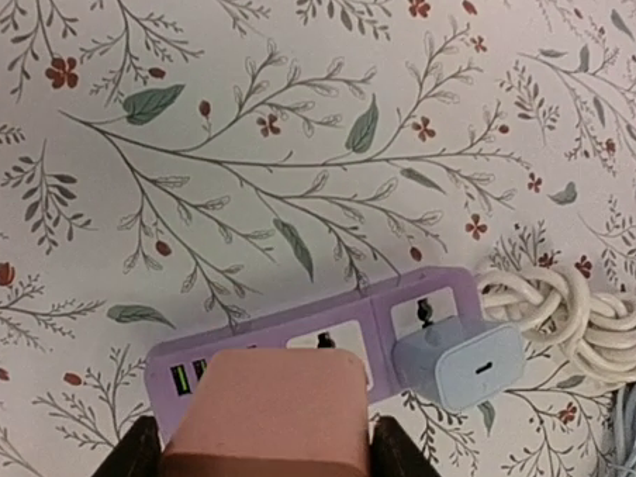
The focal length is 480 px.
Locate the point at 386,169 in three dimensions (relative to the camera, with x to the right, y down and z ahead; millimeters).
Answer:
(36, -36, 250)

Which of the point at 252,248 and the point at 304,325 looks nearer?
the point at 304,325

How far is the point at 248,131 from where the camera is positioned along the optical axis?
231mm

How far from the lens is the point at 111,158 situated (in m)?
0.212

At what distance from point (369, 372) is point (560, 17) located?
28.5 centimetres

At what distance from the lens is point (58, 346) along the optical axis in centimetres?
20.0

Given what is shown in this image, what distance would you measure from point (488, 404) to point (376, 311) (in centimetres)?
11.2

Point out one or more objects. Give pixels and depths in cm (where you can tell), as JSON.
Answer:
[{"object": "light blue charger", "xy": [456, 365], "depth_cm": 17.5}, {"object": "pink plug block", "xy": [268, 445], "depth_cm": 8.4}, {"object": "purple power strip", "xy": [311, 341]}]

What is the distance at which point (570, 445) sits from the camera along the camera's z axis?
280 mm

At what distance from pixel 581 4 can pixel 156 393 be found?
389 millimetres

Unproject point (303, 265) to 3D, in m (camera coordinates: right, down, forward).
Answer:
(-0.007, 0.013, 0.235)

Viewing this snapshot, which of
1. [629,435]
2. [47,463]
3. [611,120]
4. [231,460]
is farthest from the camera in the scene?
[611,120]

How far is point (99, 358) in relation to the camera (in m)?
0.205

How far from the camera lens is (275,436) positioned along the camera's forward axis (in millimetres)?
87

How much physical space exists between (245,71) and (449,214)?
134mm

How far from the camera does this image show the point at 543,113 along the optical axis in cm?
28.6

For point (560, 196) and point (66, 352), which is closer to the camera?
point (66, 352)

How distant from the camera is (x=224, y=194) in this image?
0.226 m
